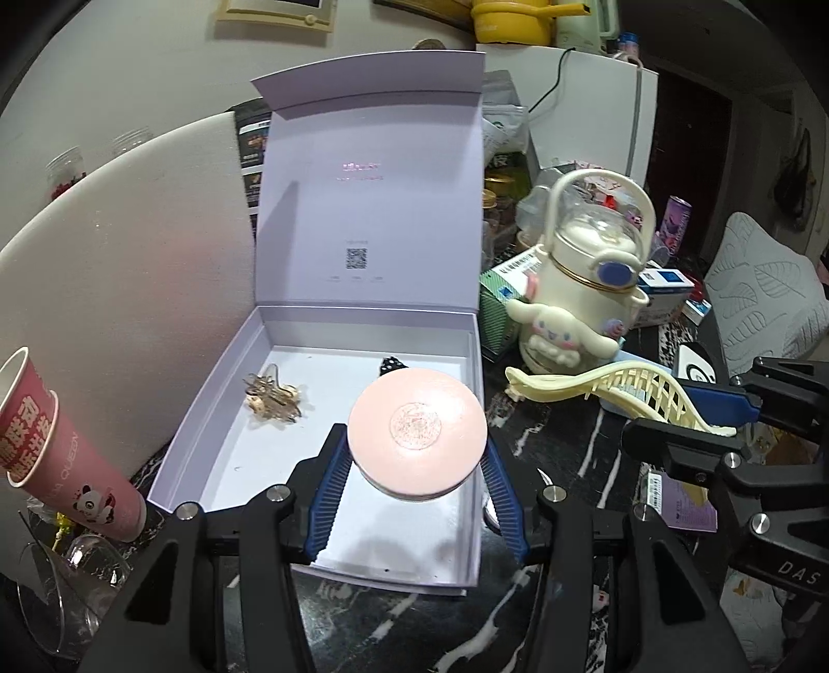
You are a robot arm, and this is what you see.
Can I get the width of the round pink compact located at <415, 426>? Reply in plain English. Something like 49 millimeters.
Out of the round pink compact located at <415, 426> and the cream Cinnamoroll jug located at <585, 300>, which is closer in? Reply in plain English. It looks like the round pink compact is nearer.
